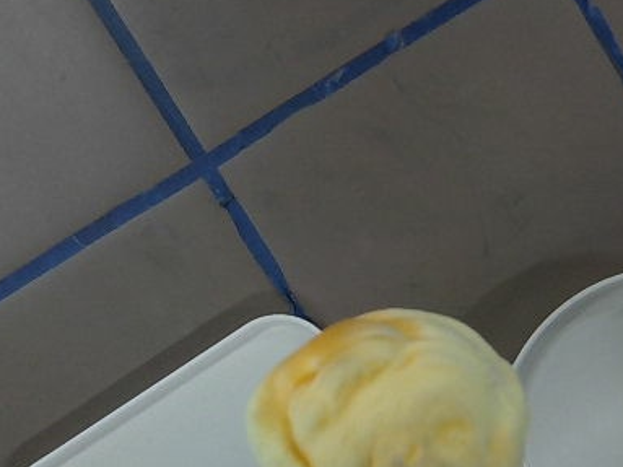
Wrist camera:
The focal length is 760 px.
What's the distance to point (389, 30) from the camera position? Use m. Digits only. 0.444
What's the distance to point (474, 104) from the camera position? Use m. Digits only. 0.445
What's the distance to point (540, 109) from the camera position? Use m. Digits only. 0.446
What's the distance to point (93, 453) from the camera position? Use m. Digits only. 0.443
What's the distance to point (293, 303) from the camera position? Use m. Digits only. 0.445
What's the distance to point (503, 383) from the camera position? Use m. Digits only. 0.171
